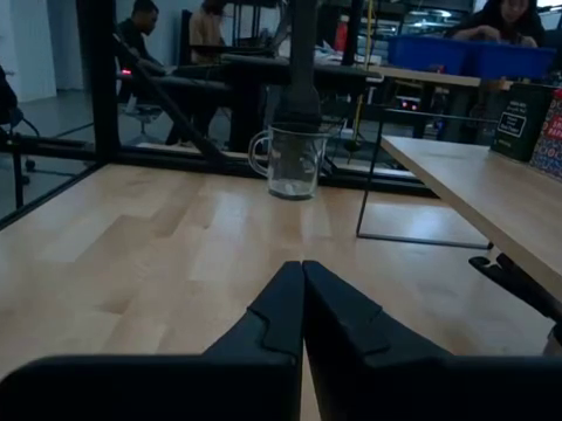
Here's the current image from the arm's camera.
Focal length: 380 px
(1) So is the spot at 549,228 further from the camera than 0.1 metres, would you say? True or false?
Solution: true
